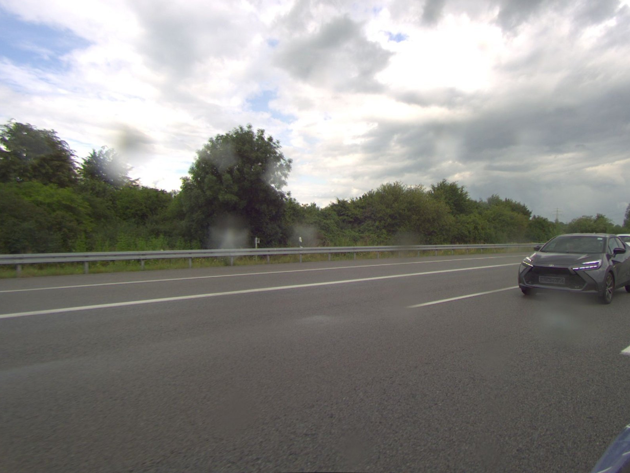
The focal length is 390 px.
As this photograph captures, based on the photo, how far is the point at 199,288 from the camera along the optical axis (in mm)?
10132

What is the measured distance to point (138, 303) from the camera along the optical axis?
8.08 meters

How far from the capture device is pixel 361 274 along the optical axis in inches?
536

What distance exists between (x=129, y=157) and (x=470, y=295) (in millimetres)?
40388

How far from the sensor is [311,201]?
4624cm

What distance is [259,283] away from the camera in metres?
11.3

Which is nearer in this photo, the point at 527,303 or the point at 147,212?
the point at 527,303

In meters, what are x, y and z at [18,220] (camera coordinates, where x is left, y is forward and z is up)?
(16.01, 21.54, 0.81)

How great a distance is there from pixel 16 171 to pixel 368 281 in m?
30.5

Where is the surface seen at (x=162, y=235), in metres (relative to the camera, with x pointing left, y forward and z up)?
(11.18, 28.93, 0.10)

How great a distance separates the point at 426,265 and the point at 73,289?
44.6ft

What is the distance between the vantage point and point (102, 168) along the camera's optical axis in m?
41.0

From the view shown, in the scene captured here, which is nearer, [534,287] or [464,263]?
[534,287]

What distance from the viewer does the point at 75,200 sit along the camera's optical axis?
87.1 feet

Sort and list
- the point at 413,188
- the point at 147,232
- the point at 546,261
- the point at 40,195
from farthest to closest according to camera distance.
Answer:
the point at 413,188 → the point at 147,232 → the point at 40,195 → the point at 546,261

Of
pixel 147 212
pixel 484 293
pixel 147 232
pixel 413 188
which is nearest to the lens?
pixel 484 293

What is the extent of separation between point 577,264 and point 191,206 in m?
23.4

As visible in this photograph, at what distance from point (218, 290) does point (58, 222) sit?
20598 millimetres

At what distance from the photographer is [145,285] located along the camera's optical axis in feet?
35.7

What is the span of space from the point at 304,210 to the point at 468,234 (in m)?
21.3

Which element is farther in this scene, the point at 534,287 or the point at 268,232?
the point at 268,232

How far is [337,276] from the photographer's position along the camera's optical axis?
12924 mm

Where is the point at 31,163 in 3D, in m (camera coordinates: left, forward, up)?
(21.71, 30.50, 5.38)
